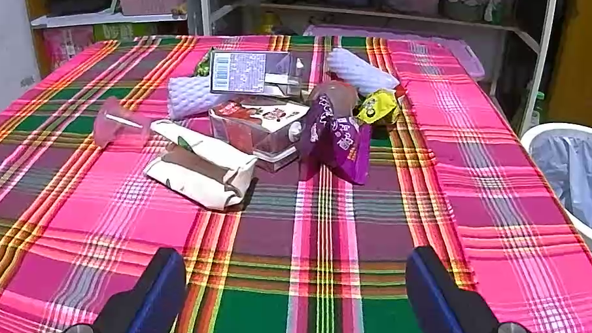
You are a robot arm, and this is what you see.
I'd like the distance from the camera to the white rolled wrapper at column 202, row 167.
About 11 inches.
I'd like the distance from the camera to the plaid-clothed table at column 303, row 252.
About 9 inches.
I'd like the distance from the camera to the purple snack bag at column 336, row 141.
About 11 inches.
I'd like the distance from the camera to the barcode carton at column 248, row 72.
About 13 inches.
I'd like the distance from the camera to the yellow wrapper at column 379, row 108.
About 14 inches.
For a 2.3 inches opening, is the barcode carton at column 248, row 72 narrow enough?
yes
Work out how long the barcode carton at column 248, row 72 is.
It's about 3 inches long.
